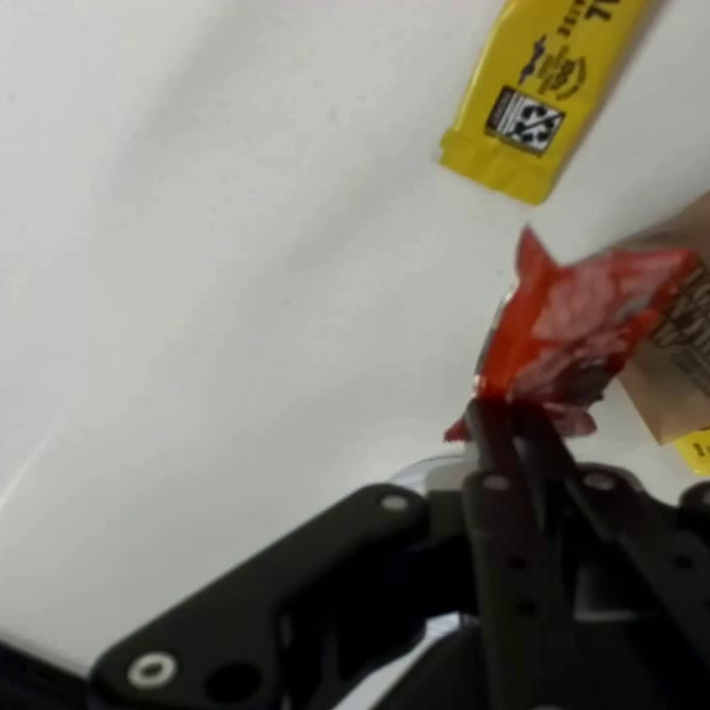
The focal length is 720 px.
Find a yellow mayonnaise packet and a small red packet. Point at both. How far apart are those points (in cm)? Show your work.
Yellow mayonnaise packet: pixel (551, 57), depth ≈ 15.6 cm
Small red packet: pixel (582, 309), depth ≈ 14.7 cm
Offset in the image plane ≈ 5.5 cm
Depth offset = 15.6 - 14.7 = 0.9 cm
Distance = sqrt(offset in the image plane^2 + depth offset^2) = sqrt(5.5^2 + 0.9^2) = 5.6 cm
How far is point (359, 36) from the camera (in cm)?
16.4
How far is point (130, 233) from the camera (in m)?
0.205
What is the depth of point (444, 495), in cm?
13.2
